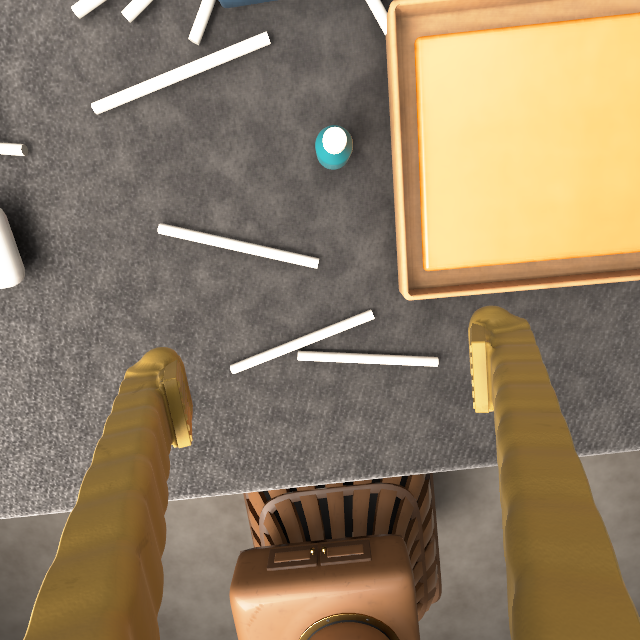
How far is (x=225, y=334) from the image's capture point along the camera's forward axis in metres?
0.719

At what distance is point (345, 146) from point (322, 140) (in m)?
0.029

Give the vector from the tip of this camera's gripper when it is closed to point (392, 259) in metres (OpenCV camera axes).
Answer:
(0.106, -0.114, 0.453)

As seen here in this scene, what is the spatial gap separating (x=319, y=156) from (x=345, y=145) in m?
0.055

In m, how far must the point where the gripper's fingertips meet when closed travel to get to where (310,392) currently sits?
0.518

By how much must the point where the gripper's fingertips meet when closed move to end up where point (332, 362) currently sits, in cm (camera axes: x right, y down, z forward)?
(1.7, 4.6, 49.5)

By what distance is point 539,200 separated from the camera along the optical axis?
2.088ft

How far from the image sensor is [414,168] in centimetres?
64.5

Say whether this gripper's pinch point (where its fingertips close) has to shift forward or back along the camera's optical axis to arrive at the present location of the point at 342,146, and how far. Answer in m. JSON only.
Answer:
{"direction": "forward", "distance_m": 0.291}

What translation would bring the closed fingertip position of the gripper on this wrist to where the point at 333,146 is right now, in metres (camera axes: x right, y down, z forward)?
(0.012, -0.222, 0.291)

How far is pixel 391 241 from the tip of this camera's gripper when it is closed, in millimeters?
479

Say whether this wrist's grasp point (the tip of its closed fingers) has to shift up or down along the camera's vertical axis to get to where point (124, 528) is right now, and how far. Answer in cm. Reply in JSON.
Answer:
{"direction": "down", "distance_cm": 2.5}

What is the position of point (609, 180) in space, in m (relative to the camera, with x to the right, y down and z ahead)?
(0.400, -0.193, 0.628)

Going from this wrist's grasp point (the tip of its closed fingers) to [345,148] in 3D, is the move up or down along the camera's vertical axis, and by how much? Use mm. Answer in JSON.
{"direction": "up", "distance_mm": 232}

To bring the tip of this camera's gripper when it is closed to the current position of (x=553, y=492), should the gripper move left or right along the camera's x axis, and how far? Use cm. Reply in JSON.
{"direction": "right", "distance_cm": 4.6}

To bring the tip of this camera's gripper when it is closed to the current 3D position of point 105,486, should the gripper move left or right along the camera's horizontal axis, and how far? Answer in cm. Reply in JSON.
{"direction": "left", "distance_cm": 6.1}

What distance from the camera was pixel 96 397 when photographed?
74.9cm

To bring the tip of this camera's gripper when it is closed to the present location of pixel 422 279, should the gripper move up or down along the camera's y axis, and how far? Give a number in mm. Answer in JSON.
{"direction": "up", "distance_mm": 84}

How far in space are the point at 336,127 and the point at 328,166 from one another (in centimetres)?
9.2

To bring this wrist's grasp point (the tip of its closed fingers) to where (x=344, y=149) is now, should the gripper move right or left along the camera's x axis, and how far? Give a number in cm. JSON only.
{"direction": "right", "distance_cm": 2.6}
